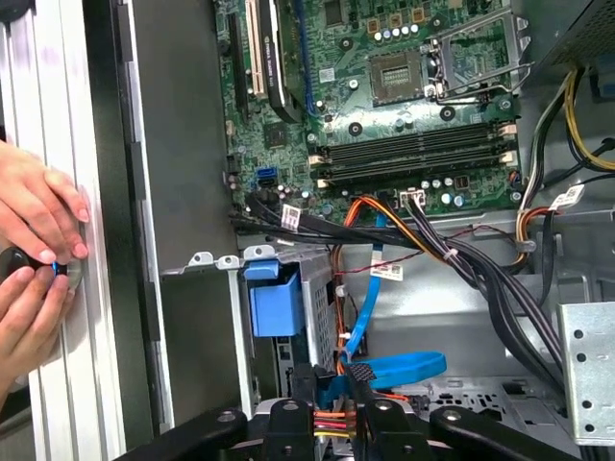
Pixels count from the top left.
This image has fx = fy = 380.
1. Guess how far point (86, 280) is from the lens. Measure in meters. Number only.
0.422
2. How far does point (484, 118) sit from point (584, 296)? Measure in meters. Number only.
0.156
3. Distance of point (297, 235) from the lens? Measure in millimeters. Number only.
278
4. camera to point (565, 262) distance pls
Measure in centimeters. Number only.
22.9
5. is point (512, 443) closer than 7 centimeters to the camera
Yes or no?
No.
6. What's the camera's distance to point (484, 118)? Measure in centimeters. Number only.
30.0
